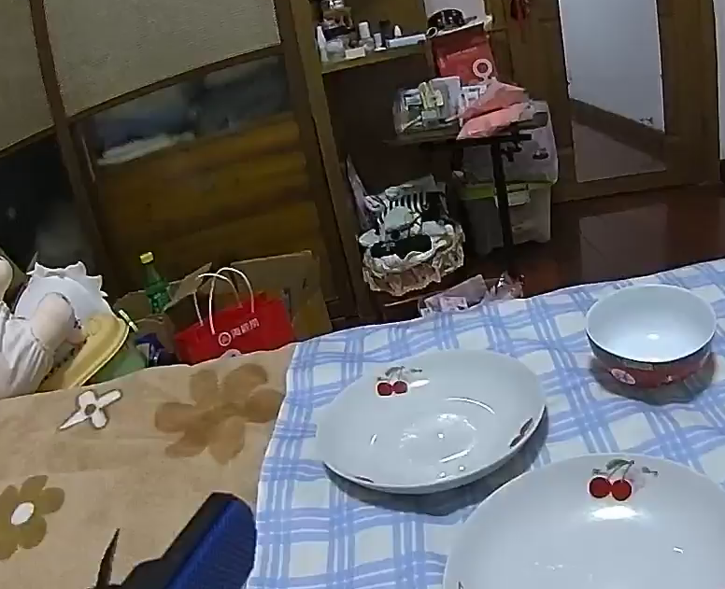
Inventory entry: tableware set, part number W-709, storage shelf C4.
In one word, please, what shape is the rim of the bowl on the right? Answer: Round
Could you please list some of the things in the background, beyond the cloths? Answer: In the background there are a red bag with white handles, a green bottle, a basket with things in it, and wooden furniture.
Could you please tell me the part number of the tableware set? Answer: The part number of the tableware set is W-709.
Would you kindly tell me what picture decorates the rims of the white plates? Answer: The plates are decorated with a pair of red cherries with a stem and leaves.
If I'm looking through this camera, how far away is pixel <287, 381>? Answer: 0.572 m or so.
